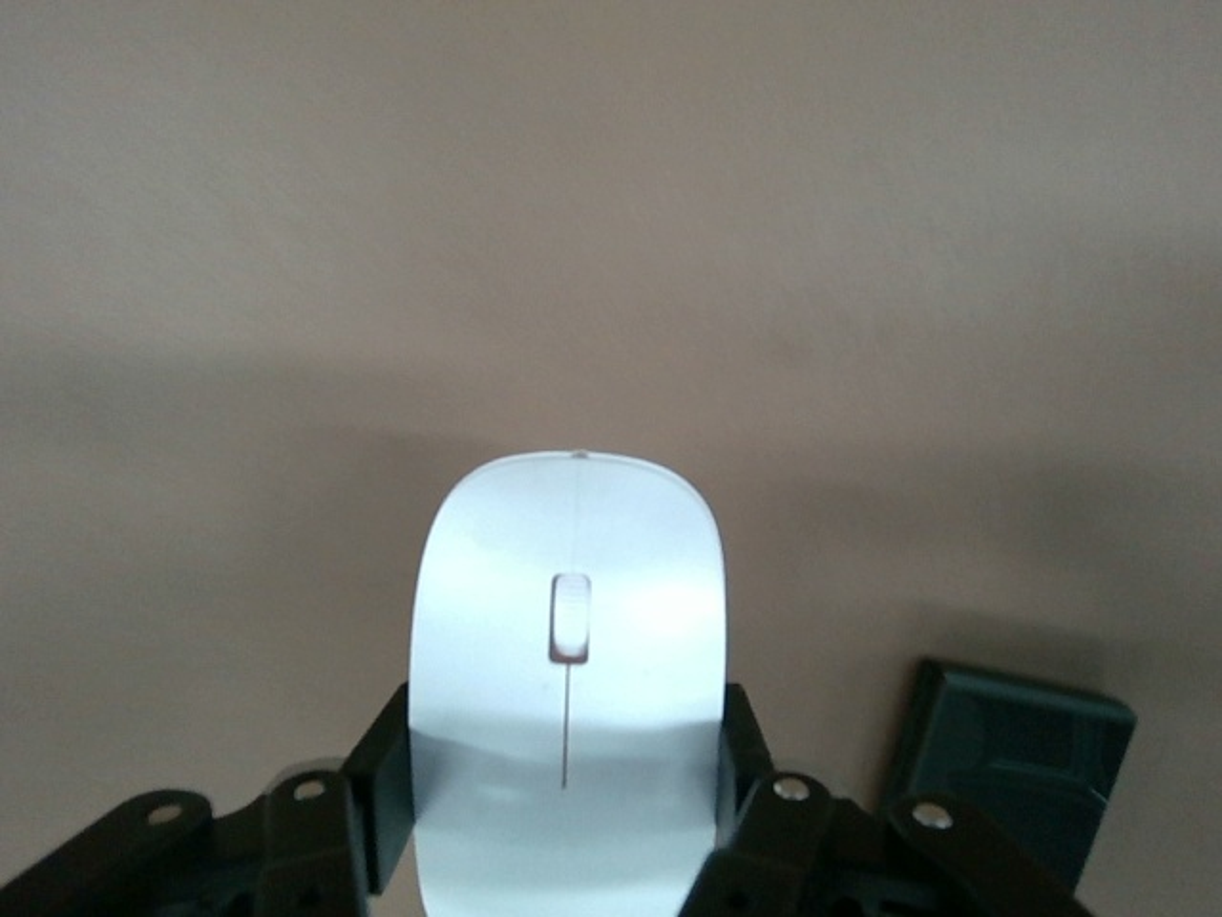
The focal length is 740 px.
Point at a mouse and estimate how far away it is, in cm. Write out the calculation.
Location: (566, 660)
Endpoints: (409, 683), (722, 683)
Apparent size = 722 - 409 = 313 px
True size ≈ 5.7 cm
Depth = focal length × true size / apparent size = 740 × 5.7 / 313 = 13.5 cm
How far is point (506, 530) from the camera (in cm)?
13.2
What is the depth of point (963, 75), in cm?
22.1
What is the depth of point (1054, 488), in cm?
24.3
